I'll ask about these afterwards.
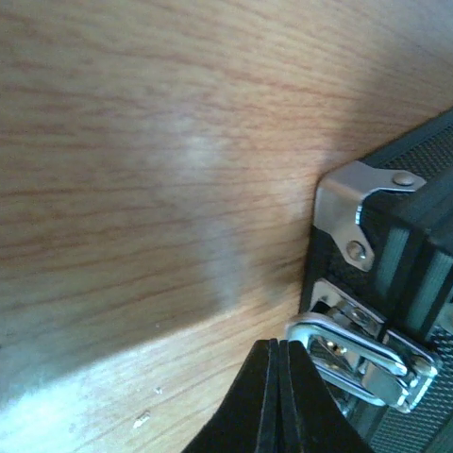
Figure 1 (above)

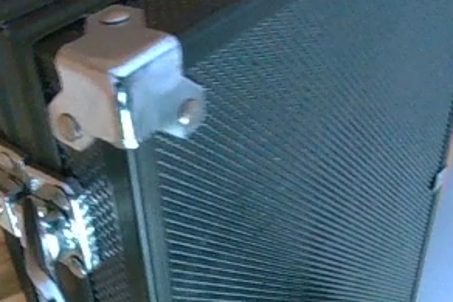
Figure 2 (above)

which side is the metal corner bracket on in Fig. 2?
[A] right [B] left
[B] left

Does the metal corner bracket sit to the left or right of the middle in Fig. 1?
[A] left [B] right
[B] right

